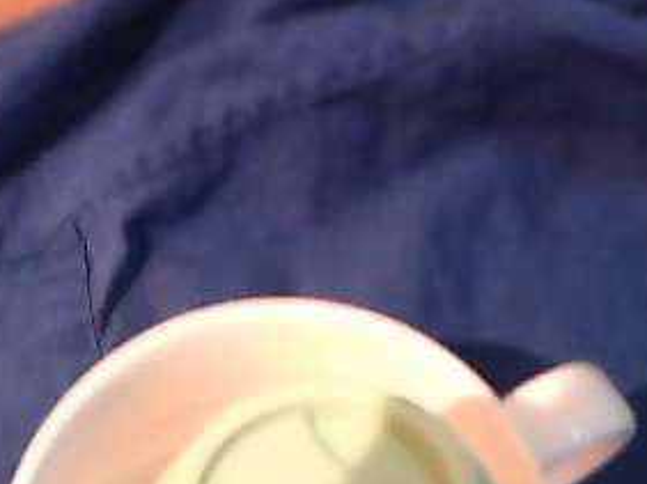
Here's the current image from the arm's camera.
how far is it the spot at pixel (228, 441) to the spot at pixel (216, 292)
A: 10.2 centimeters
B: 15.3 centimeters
B
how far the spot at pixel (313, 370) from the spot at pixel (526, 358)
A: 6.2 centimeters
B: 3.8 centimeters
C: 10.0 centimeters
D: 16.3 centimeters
C
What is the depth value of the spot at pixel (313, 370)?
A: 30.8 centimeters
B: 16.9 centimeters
B
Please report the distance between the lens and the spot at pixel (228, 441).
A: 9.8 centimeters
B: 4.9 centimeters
A
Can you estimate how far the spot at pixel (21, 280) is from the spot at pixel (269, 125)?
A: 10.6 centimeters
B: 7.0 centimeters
B
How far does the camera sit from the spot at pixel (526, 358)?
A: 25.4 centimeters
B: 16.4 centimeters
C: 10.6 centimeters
A
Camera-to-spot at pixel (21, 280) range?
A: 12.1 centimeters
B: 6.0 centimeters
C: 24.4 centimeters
C
